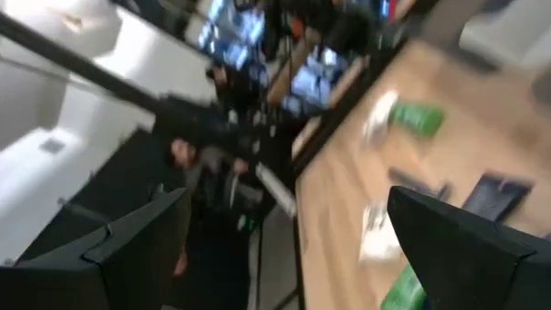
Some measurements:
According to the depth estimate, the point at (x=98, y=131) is 146.5 in from the camera.
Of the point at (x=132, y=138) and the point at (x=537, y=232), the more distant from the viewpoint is the point at (x=132, y=138).
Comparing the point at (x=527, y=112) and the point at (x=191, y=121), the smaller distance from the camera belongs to the point at (x=527, y=112).
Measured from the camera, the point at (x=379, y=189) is 18.0 in away.
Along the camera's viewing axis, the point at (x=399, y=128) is 19.2 in out.
